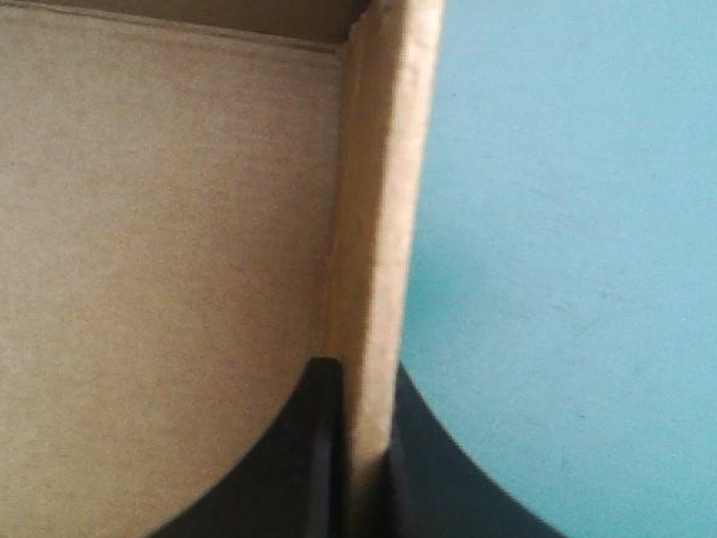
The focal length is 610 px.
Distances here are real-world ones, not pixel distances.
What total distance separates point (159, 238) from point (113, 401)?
4.9 cm

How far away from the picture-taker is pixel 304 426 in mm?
92

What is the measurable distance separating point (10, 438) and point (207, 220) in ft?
0.276

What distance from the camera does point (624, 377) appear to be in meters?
0.196

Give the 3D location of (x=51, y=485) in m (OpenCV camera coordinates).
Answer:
(-0.088, 0.062, 0.177)

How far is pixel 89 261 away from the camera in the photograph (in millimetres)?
164

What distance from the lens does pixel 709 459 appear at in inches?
7.97

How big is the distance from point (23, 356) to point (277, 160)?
89mm

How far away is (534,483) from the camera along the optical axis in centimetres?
20.0

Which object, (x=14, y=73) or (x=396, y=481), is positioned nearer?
(x=396, y=481)

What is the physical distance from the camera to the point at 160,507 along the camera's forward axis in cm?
17.9

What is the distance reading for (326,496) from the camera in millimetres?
75

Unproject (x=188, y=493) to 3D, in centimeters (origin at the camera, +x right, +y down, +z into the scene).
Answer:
(-4.9, 6.5, 17.9)

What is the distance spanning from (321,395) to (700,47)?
15.9 centimetres

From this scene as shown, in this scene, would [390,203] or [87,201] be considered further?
[87,201]

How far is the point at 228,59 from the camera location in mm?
155

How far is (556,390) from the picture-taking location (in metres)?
0.196

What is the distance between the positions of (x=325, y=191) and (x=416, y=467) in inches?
3.80

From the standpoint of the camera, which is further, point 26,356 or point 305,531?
point 26,356

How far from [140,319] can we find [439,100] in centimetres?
10.8

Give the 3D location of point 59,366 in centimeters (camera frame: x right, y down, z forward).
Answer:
(-8.3, 2.7, 17.0)
